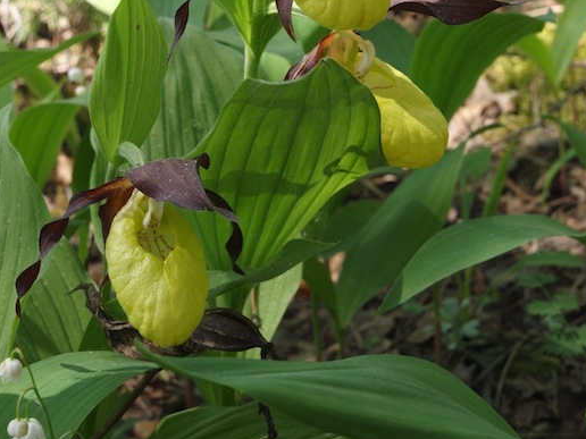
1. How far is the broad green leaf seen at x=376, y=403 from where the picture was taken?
~257mm
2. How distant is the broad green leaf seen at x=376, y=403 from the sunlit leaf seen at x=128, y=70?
~104mm
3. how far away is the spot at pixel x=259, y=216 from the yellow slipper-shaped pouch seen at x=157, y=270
~40mm
